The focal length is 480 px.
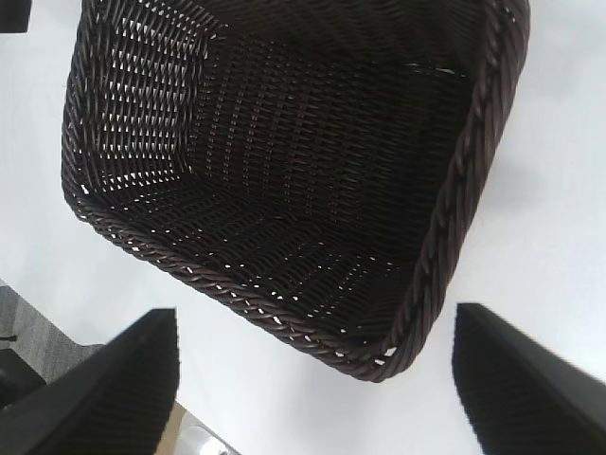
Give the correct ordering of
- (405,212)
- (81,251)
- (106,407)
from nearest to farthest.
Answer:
1. (106,407)
2. (405,212)
3. (81,251)

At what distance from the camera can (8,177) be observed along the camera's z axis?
1.651 ft

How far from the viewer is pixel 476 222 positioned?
28.8 cm

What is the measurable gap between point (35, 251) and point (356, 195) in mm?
334

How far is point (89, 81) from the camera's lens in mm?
333

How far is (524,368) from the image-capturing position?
0.286 feet

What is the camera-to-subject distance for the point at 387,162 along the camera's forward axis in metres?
0.31

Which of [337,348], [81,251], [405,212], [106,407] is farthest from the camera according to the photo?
[81,251]

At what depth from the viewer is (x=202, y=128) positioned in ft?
1.26

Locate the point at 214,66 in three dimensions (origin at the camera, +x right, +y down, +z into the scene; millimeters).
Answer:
(-72, -118, 382)

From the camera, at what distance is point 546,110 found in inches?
10.85

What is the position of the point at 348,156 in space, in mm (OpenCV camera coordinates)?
(29, -40, 327)

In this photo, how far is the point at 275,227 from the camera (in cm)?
33.2

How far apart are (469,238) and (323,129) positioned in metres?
0.12

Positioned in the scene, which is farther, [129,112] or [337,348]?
[129,112]

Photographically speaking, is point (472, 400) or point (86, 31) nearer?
point (472, 400)

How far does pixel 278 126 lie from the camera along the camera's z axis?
0.35 meters

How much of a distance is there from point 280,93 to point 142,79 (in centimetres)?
10.2

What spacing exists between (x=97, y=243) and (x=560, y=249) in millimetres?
365

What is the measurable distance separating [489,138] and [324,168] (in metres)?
0.16

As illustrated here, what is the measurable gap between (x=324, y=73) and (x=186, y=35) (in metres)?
0.11

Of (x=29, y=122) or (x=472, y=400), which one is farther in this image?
(x=29, y=122)

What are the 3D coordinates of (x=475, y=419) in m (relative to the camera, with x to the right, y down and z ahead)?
(0.038, 0.045, 0.109)
